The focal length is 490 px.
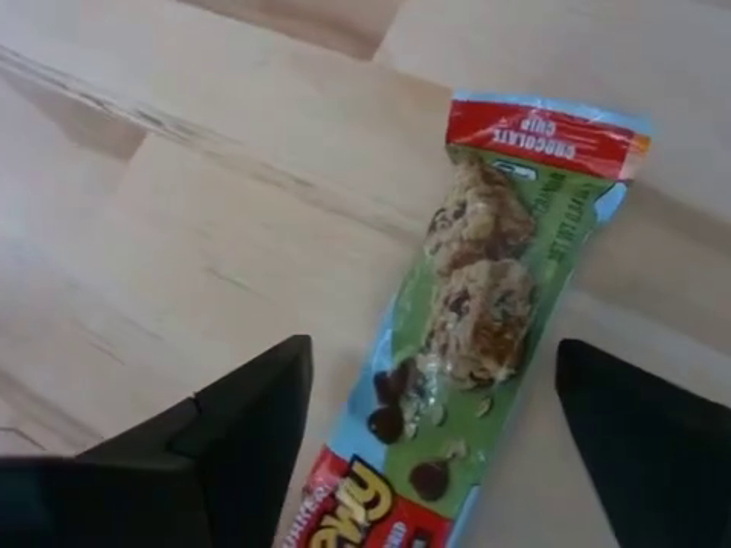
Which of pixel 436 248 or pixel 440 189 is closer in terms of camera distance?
pixel 436 248

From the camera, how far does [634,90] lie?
11.8 centimetres

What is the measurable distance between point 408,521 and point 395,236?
0.07m

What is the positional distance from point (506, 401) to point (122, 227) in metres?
0.12

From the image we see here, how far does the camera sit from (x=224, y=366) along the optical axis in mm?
131

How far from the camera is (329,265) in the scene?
0.13 metres

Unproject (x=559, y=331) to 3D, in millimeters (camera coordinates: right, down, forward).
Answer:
(44, 13, 108)

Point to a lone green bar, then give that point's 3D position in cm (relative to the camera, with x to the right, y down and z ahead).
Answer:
[480, 329], at (2.3, 1.1, 9.6)

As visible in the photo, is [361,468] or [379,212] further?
[379,212]

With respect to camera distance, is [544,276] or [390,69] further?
[390,69]

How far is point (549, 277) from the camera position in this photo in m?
0.09

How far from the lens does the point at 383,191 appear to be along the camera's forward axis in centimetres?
13.1

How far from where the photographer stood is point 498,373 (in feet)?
0.31

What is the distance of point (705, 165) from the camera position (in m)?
0.11

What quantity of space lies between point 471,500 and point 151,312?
9.9cm

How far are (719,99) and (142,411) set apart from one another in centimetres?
16.5

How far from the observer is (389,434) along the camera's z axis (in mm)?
98

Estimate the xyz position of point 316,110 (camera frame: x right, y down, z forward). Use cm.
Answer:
(-1.4, -4.7, 14.5)
